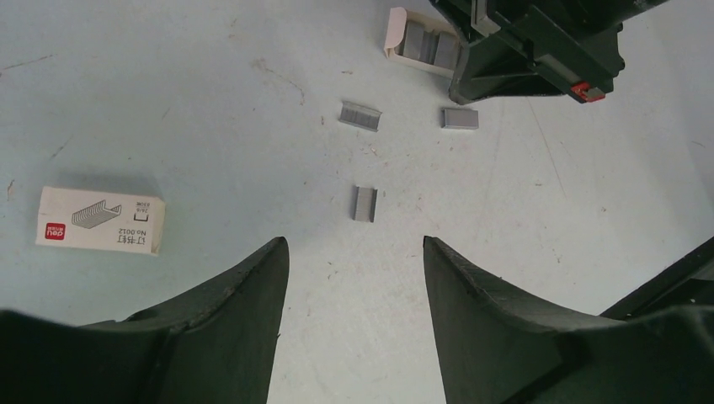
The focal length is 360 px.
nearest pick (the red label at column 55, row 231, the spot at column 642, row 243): the red label at column 55, row 231
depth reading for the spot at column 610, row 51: 154 mm
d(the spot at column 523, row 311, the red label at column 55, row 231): 218 mm
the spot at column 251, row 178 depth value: 223 mm
